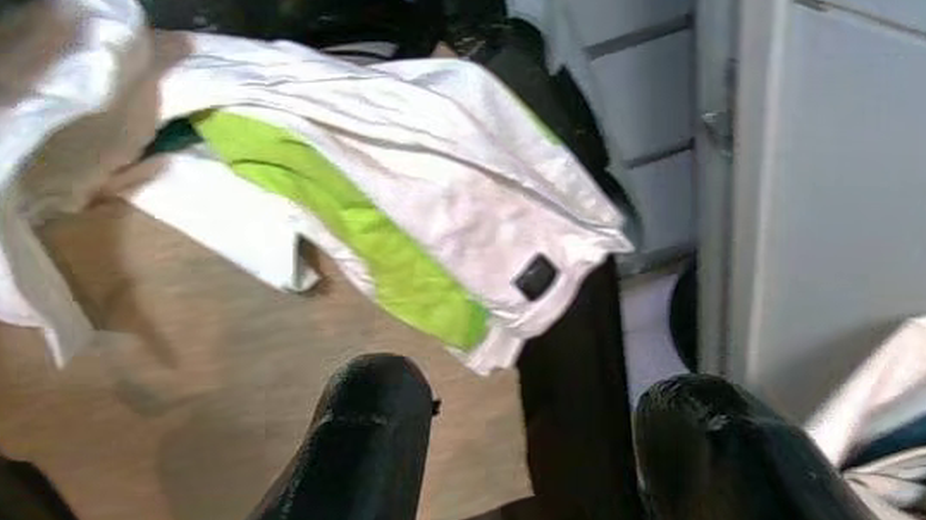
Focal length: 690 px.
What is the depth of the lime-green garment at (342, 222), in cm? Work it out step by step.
Actual size ≈ 19.6 cm
Opposite edges: (223, 112), (475, 344)
Size in the image = √((475 - 223)² + (344 - 112)²) = 343 px
Depth = focal length × actual size / size in the image = 690 × 19.6 / 343 = 39.4 cm
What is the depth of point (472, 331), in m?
0.438
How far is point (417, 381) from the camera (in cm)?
9.4
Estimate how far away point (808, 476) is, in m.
0.069
